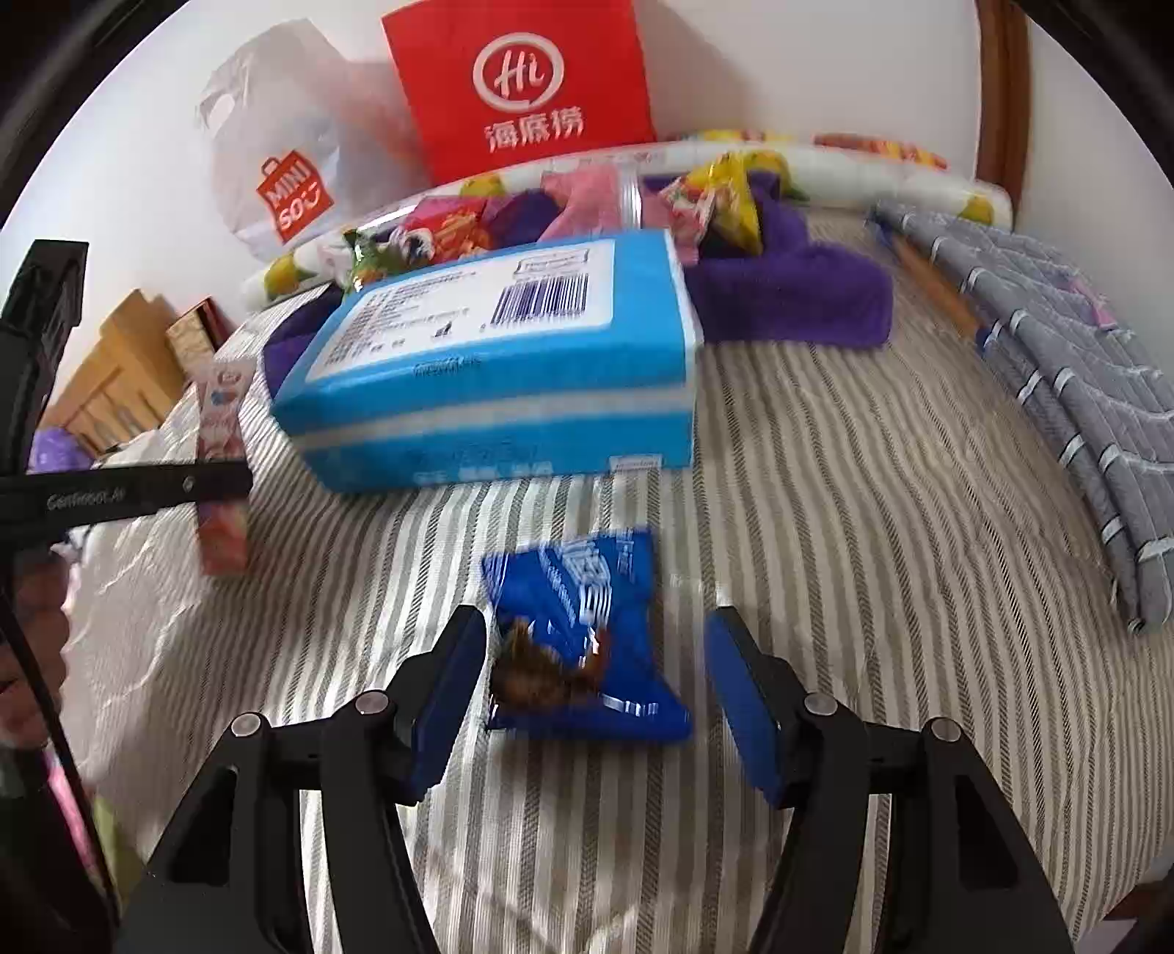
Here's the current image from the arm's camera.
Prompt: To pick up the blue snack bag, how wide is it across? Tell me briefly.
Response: Roughly 41 mm.

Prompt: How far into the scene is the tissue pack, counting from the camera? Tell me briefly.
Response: Close to 125 mm.

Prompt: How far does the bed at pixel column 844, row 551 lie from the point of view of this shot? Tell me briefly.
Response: Approximately 128 mm.

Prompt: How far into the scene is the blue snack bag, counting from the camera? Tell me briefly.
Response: I'd say 108 mm.

